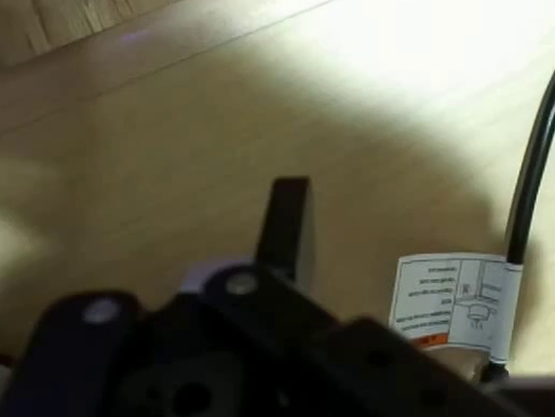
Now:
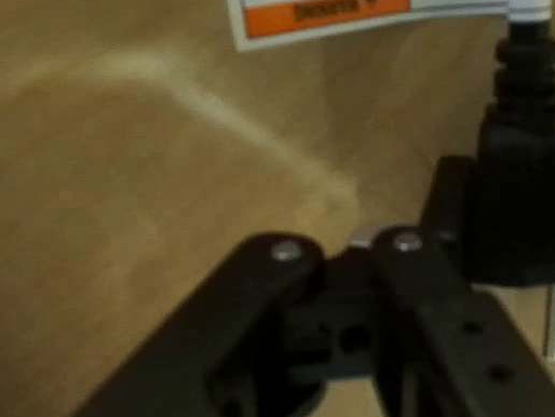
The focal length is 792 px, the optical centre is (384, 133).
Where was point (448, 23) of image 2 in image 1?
[460, 349]
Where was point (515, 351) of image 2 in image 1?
on the gripper
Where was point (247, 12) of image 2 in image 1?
hidden
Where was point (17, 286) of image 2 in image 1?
out of view
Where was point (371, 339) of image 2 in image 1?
on the gripper
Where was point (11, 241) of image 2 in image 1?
hidden
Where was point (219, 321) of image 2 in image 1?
on the gripper
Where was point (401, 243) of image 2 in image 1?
on the gripper
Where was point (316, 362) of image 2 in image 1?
on the gripper
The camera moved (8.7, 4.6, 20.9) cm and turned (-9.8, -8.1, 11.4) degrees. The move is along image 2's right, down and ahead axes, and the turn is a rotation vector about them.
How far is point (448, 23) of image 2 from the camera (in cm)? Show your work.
In image 1: (460, 349)
Lens distortion: small
Corrected for the turn = (460, 349) rotated by (9.8, 8.1, -11.4) degrees = (599, 183)
Parallax in y = 183 - 23 = 160 px
Pixels from centre = 183 - 133 = 50 px
Depth = (focal length × move down - pixels from centre × move ahead) / parallax = (792 × 4.6 - 50 × 20.9) / 160 = (3643.2 - 1045) / 160 = 2598.2 / 160 = 16.2 cm
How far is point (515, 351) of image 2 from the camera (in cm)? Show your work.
In image 1: it moves with the camera, so can't triangulate
Depth by eye ≈ 9.4 cm
